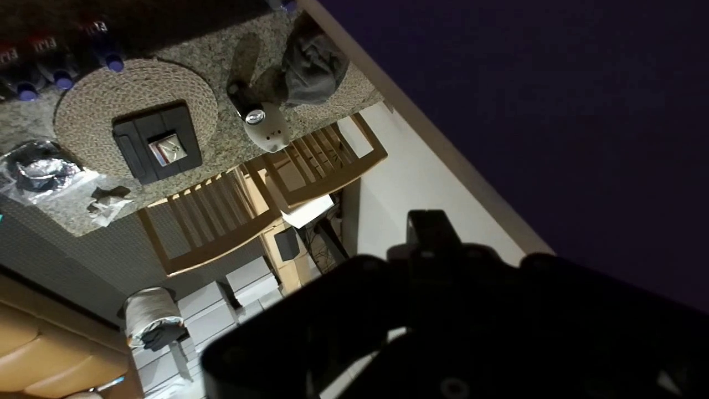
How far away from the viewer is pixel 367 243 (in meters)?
2.932

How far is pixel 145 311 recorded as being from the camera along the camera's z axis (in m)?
3.254

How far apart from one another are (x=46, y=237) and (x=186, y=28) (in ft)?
6.945

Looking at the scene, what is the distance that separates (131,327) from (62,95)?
292.8 cm

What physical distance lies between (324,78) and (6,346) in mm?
2434

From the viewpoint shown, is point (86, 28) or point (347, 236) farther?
point (347, 236)

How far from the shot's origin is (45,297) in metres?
2.665

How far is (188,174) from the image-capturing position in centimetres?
124.6

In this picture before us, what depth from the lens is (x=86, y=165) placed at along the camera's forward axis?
40.51 inches

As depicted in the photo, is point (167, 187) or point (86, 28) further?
point (167, 187)

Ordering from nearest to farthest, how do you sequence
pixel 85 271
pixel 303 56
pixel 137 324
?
1. pixel 303 56
2. pixel 85 271
3. pixel 137 324

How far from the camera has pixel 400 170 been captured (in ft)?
6.410

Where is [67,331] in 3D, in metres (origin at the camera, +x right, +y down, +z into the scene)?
(-1.920, 0.873, 2.701)

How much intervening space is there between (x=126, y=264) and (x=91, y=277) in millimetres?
228

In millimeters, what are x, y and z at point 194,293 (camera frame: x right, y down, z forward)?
(-1515, 872, 3783)

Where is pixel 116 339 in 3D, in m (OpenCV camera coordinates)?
(-2.000, 1.158, 3.384)

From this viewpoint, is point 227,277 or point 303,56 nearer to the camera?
point 303,56

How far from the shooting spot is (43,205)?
1043 millimetres

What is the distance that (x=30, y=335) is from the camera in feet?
7.603

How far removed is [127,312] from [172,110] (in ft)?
9.521

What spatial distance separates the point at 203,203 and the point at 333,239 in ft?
4.795

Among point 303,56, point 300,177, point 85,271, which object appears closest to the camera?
point 303,56

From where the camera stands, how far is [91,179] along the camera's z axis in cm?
107.3
